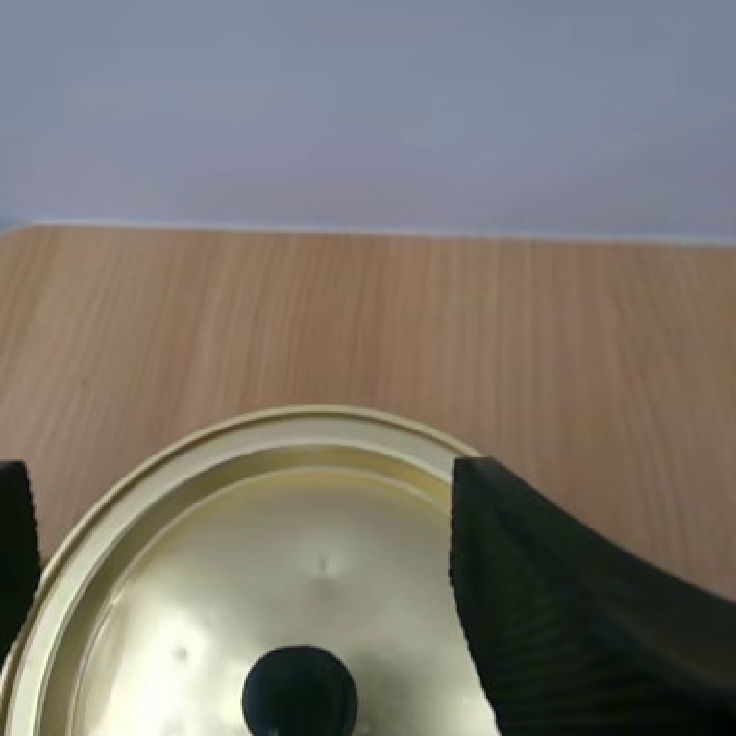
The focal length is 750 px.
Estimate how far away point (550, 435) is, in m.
0.30
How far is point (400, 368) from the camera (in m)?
0.32
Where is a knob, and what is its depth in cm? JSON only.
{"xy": [302, 702], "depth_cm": 17.3}
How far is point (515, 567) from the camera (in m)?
0.09
